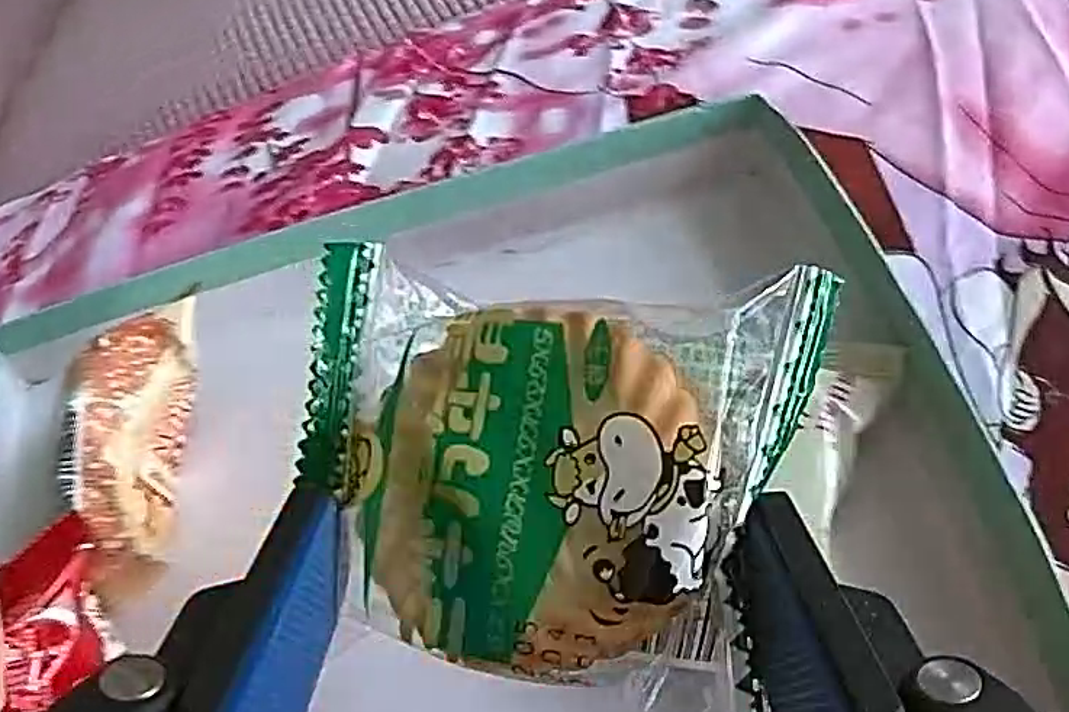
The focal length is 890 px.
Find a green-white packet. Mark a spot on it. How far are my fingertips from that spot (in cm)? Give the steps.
Where the fingertips would meet: at (536, 519), depth ≈ 12.9 cm
Green-white packet: at (550, 477), depth ≈ 11.0 cm
Ahead = object depth - fingertip depth = 11.0 - 12.9 = -1.9 cm
Right of the fingertips ≈ 0.2 cm
Down from the fingertips ≈ -1.1 cm
Straight-line distance = √(ahead² + right² + down²) = √((-1.9)² + 0.2² + (-1.1)²) = 2.2 cm
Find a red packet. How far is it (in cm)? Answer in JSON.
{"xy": [42, 589], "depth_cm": 18.0}
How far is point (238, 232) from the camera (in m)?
0.337
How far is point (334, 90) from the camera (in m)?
0.395
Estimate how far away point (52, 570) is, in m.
0.183
